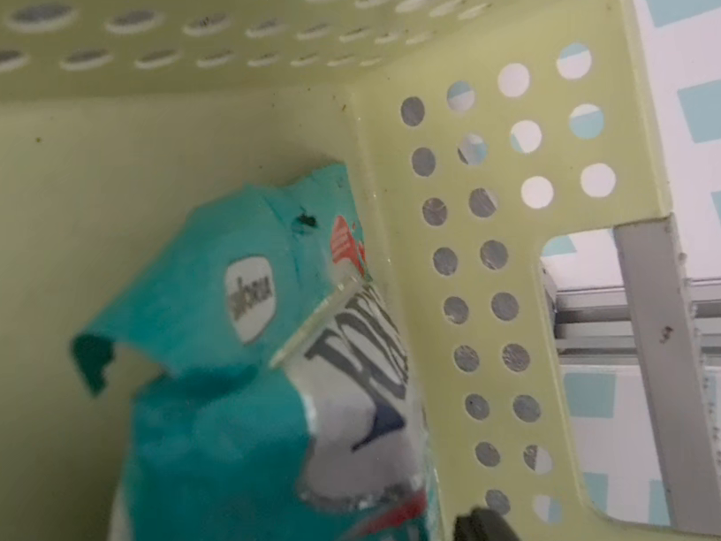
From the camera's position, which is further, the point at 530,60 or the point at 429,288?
the point at 429,288

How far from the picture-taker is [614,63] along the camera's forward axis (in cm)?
14.3

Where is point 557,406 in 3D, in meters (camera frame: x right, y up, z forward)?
(0.055, -0.035, 0.176)

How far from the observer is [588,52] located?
148mm

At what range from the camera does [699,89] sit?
0.847 feet

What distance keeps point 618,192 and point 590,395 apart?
0.25 metres

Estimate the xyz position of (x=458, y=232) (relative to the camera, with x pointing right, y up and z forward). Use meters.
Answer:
(0.028, 0.011, 0.176)

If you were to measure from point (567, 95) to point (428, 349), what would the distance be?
0.08m

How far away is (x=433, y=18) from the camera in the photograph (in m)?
0.14

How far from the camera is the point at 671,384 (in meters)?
0.16

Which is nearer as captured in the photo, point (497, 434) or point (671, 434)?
point (671, 434)

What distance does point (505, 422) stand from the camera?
0.609 feet

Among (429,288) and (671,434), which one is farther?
(429,288)

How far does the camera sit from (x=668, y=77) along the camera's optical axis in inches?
10.15

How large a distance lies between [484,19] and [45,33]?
11.0 cm

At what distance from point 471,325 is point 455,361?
0.01 metres

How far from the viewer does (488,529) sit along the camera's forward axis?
81 millimetres

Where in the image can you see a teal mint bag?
(258,449)
